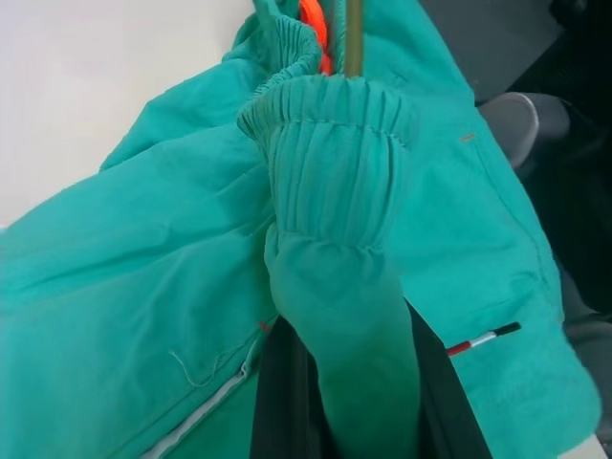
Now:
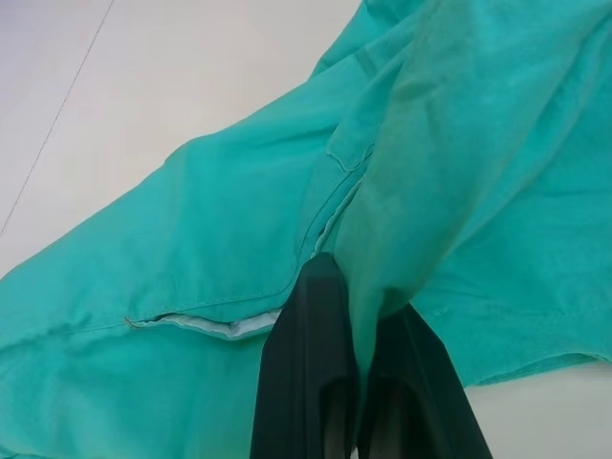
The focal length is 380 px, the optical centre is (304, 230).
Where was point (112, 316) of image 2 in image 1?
out of view
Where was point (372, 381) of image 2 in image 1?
on the gripper
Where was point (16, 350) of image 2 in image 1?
out of view
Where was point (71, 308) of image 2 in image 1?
out of view
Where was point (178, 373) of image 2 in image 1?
out of view
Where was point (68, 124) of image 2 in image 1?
out of view
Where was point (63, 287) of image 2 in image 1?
out of view
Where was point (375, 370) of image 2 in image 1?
on the gripper
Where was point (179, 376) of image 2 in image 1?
out of view
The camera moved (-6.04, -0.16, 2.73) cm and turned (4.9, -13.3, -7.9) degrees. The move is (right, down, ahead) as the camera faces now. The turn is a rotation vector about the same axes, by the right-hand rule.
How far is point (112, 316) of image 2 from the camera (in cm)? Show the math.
Match in image 1: out of view, so can't triangulate
Depth by eye: about 12.7 cm
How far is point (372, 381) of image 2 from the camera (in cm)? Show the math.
Match in image 1: it moves with the camera, so can't triangulate
Depth by eye: about 6.1 cm
